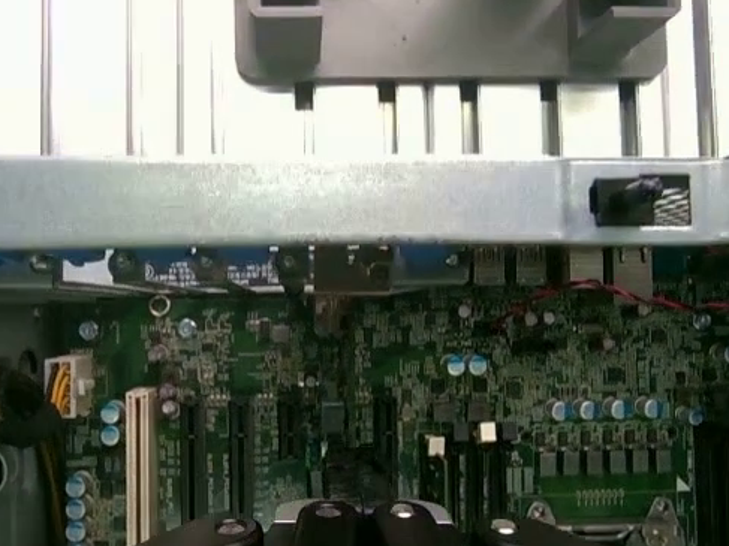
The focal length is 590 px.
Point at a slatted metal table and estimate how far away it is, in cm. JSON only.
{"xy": [45, 42], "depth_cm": 27.6}
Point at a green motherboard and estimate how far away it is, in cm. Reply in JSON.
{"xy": [448, 416], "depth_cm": 25.2}
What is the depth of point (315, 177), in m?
0.106
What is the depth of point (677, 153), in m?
0.288
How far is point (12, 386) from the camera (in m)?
0.201
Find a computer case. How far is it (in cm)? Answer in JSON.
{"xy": [225, 204], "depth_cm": 10.5}
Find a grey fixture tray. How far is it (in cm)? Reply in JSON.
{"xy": [448, 11], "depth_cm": 28.0}
